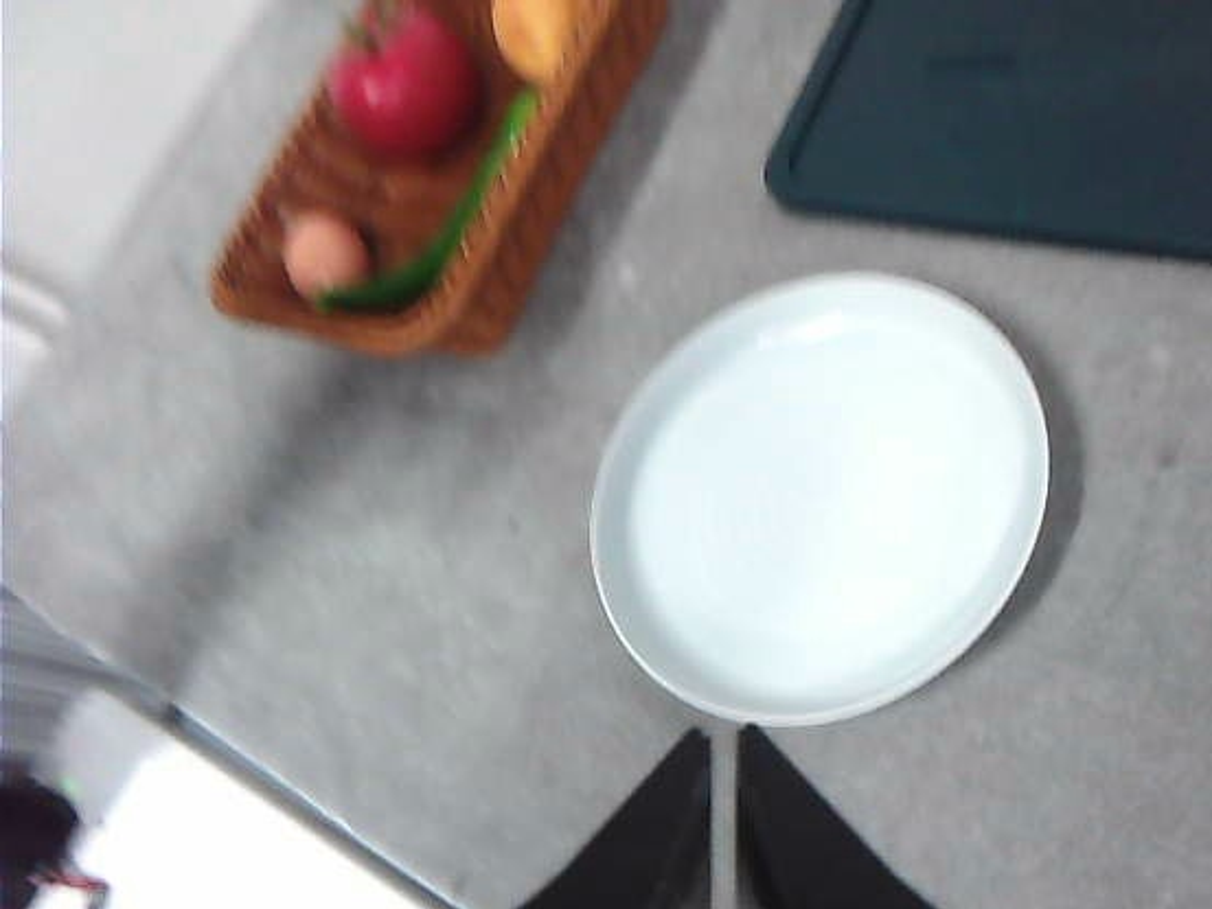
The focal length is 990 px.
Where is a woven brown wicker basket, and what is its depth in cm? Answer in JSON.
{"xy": [397, 202], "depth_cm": 57.1}
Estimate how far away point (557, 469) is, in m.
0.459
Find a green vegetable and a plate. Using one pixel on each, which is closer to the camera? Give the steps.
Green vegetable: at (406, 283), depth ≈ 48.6 cm
Plate: at (820, 491), depth ≈ 39.0 cm
Compare the depths: 39.0 < 48.6
Answer: plate
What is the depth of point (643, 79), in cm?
53.0
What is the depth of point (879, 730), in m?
0.348
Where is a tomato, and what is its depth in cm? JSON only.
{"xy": [402, 82], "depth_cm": 51.2}
